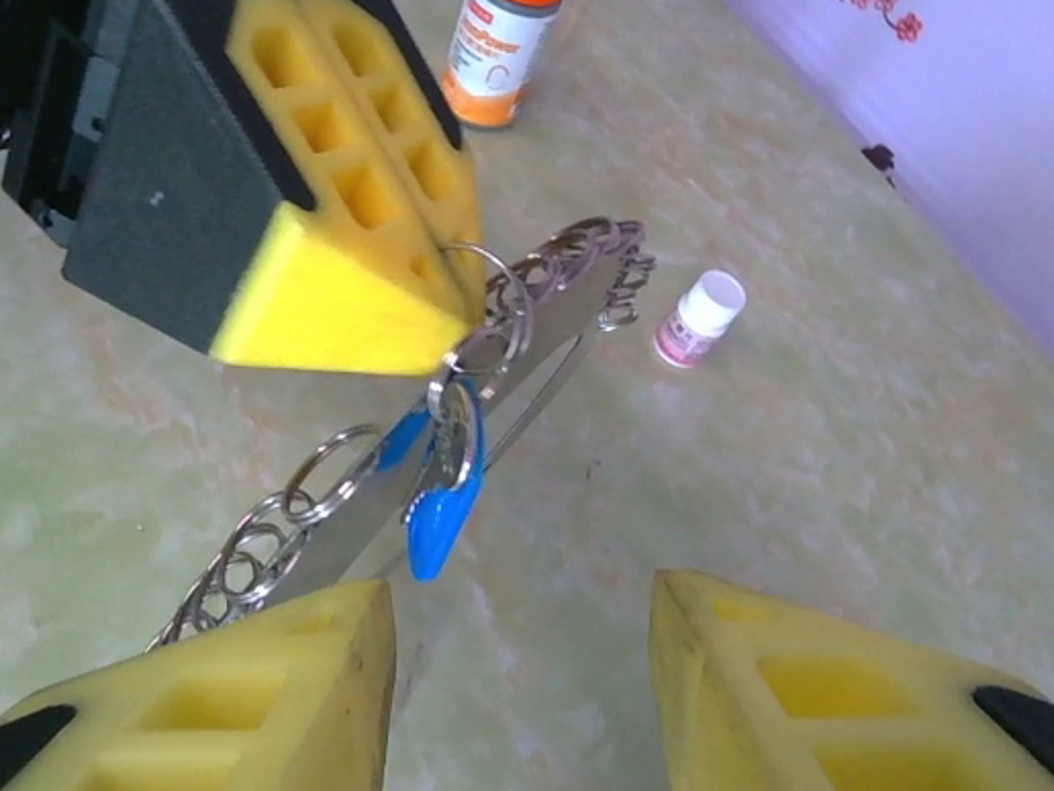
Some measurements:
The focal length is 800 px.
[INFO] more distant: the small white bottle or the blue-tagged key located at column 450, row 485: The small white bottle
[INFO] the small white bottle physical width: 1 inch
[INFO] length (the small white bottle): 2 inches
